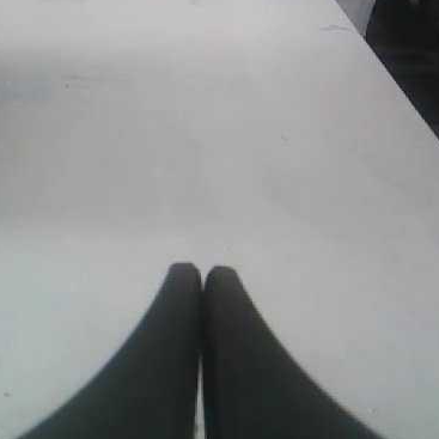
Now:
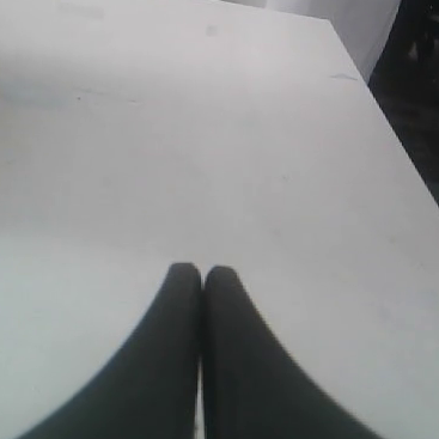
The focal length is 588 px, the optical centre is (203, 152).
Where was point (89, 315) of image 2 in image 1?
[96, 297]
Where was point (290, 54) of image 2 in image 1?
[277, 13]
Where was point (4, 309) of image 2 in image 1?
[11, 302]
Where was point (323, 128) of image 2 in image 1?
[318, 83]
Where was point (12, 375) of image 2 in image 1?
[25, 365]
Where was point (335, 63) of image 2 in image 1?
[325, 16]
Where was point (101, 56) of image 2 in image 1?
[85, 41]
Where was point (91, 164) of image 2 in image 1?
[85, 149]
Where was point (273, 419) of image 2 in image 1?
on the gripper
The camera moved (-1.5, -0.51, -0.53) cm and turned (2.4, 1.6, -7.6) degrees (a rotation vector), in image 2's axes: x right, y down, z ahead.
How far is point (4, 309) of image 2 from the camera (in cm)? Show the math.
In image 1: (11, 302)
Lens distortion: small
With the camera's turn undone = (11, 302) rotated by (-2.4, -1.6, 7.6) degrees = (-30, 302)
Shift in x = -30 - 4 = -34 px
Pixels from centre = -30 - 203 = -233 px
Depth = (focal length * move right - pixels from centre * move ahead) / shift = (588 * (-1.5) - (-233) * (-0.53)) / (-34) = (-882 - 123.49) / (-34) = -1005.49 / (-34) = 29.6 cm
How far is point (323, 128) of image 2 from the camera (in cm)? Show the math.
In image 1: (318, 83)
Lens distortion: small
With the camera's turn undone = (318, 83) rotated by (-2.4, -1.6, 7.6) degrees = (307, 123)
Shift in x = 307 - 323 = -16 px
Pixels from centre = 307 - 203 = 104 px
Depth = (focal length * move right - pixels from centre * move ahead) / shift = (588 * (-1.5) - 104 * (-0.53)) / (-16) = (-882 - (-55.12)) / (-16) = -826.88 / (-16) = 51.7 cm
